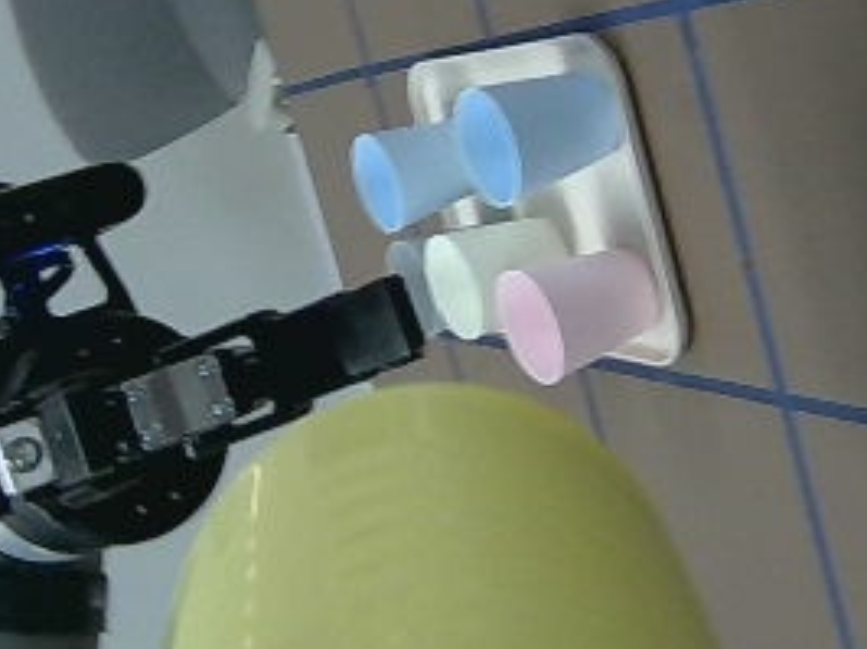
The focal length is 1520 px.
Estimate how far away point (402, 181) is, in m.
1.103
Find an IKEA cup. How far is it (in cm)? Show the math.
Position in the image: (539, 128)
Edges: (462, 152), (625, 119)
Span in the image = sqrt((625 - 462)^2 + (152 - 119)^2) = 166 px
Physical span ≈ 10.6 cm
Depth = focal length * physical span / span in the image = 1520 * 10.6 / 166 = 97.1 cm
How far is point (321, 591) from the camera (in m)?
0.147
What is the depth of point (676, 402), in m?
1.000
